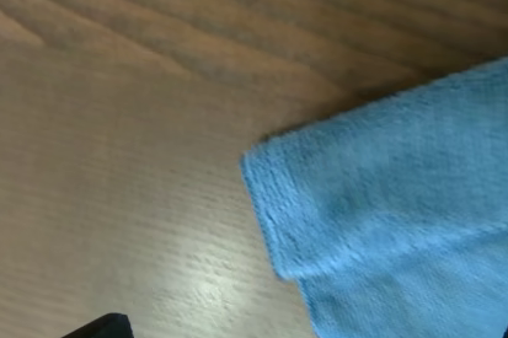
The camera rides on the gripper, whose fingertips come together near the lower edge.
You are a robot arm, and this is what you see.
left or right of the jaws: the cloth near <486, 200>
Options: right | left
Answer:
right
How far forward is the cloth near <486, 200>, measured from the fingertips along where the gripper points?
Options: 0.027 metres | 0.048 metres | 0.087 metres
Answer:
0.087 metres
